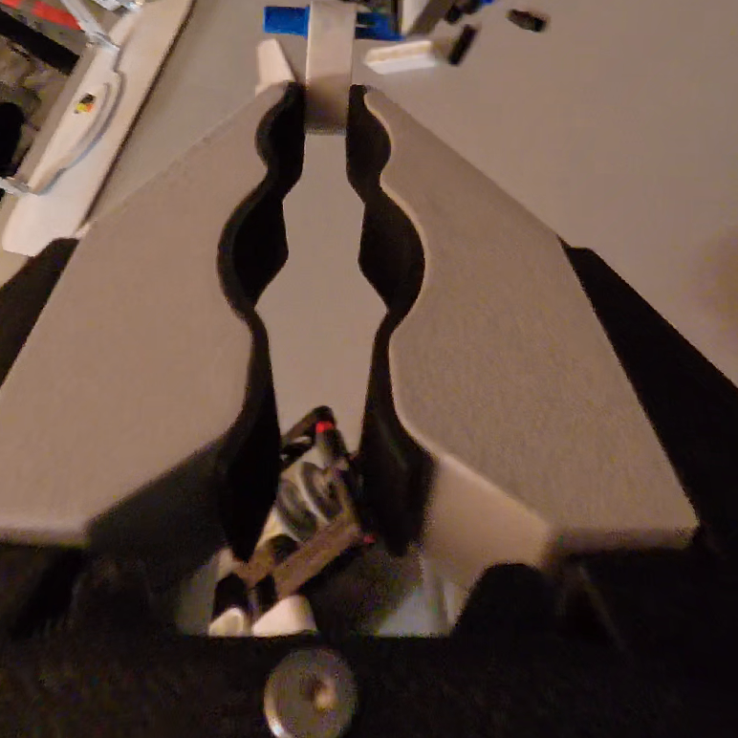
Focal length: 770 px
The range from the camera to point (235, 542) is 8 centimeters.
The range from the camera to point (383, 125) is 11 centimeters.
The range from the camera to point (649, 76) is 21 centimeters.
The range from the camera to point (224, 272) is 9 centimeters.
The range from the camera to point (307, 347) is 28 centimeters.
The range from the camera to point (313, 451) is 21 centimeters.
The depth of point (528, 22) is 25 centimeters.
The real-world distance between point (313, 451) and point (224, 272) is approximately 13 centimeters.
